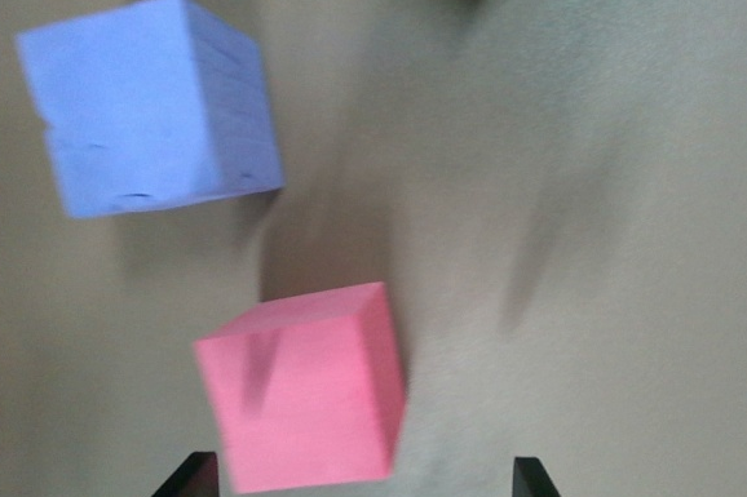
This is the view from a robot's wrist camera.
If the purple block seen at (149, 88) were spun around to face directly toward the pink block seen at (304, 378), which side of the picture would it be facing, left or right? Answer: right
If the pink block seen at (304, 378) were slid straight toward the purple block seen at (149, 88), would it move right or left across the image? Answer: left
